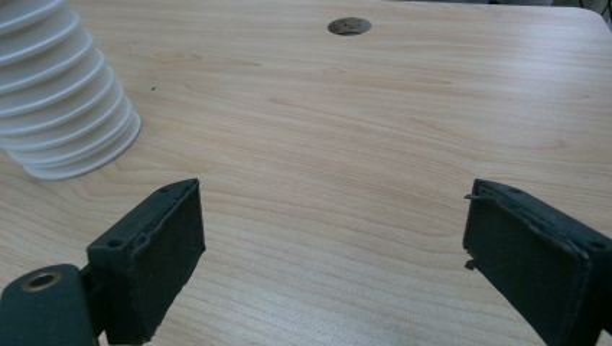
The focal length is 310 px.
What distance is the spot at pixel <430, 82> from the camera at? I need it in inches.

Approximately 10.4 in.

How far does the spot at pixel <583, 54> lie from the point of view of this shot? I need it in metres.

Approximately 0.273 m.

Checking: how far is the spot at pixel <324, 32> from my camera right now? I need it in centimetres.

Approximately 35.0 cm.

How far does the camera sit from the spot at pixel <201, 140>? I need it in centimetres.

Approximately 23.9 cm.

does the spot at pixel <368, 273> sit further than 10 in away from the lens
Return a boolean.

False

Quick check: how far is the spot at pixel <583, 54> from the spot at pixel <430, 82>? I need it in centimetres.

Approximately 14.1 cm.

